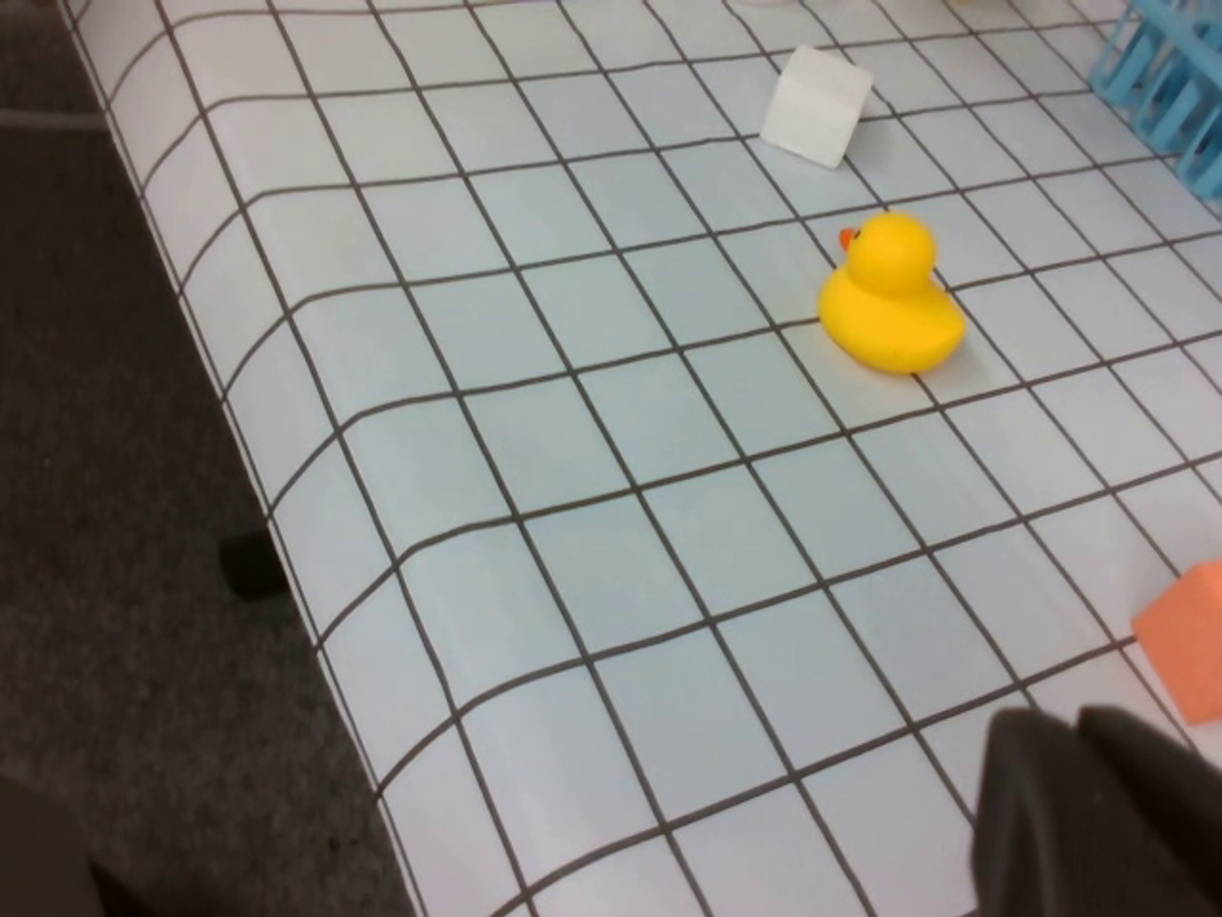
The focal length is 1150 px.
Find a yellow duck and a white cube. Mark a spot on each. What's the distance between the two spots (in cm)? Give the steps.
Yellow duck: pixel (884, 310), depth: about 39.2 cm
White cube: pixel (821, 94), depth: about 44.9 cm
Gap in the image plane: about 9.2 cm
Depth gap = 44.9 - 39.2 = 5.7 cm
Total distance = sqrt(gap in the image plane^2 + depth gap^2) = sqrt(9.2^2 + 5.7^2) = 10.8 cm
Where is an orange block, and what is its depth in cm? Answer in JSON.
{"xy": [1177, 631], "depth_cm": 34.0}
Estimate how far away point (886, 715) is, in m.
0.323
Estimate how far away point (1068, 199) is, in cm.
49.1
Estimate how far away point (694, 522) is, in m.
0.348
